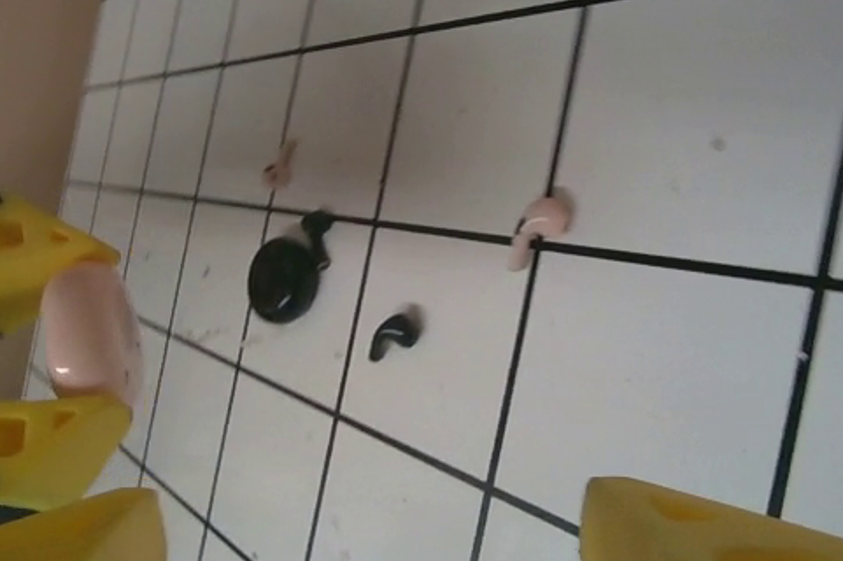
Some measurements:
Side to side, the width of the pink rounded charging case located at 92,330 is about 1.0 inches.
When the pale pink earbud located at 547,220 and the pink rounded charging case located at 92,330 are compared by distance to the camera, the closer is the pink rounded charging case.
The estimated length of the pink rounded charging case located at 92,330 is 1.5 inches.
